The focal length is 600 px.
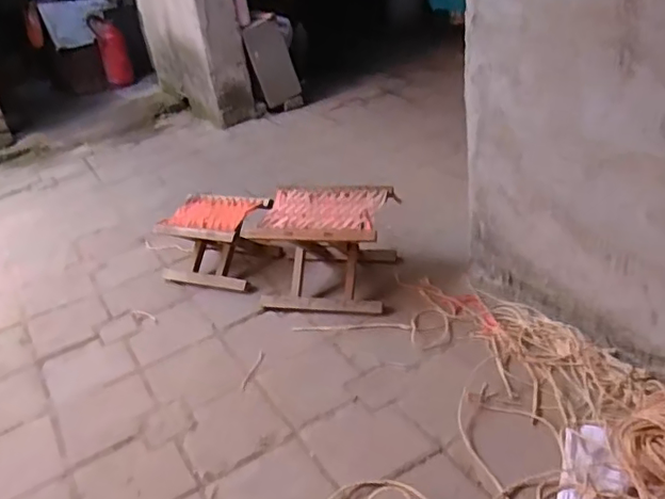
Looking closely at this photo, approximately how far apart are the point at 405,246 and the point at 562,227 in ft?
1.824

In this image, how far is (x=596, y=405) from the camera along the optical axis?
3.907ft

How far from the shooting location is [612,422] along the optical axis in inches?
44.49

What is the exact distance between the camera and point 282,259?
1.785 m

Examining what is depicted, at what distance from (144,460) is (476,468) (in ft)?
2.108

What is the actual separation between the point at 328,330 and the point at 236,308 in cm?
28.3

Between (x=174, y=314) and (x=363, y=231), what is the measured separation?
1.976 feet

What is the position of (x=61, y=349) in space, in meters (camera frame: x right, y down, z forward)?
(-0.705, 0.259, 1.565)

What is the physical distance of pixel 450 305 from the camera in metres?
1.520

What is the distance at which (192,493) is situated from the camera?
1106mm

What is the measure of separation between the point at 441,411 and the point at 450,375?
9.8 centimetres

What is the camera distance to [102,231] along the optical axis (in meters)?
2.192

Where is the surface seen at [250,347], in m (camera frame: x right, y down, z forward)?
(-0.198, 0.236, 1.461)

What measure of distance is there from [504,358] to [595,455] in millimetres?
295

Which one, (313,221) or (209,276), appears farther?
(209,276)

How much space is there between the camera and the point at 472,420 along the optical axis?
118.8 cm

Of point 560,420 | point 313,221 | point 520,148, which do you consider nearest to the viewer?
point 560,420

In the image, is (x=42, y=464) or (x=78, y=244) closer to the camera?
(x=42, y=464)

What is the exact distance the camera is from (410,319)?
147.8 cm

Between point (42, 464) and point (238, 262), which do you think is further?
point (238, 262)

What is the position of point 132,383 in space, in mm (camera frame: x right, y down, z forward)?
(-471, 315, 1420)

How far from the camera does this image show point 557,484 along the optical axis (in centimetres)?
105.5

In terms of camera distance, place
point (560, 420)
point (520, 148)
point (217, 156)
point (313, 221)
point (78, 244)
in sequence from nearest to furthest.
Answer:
point (560, 420) → point (520, 148) → point (313, 221) → point (78, 244) → point (217, 156)
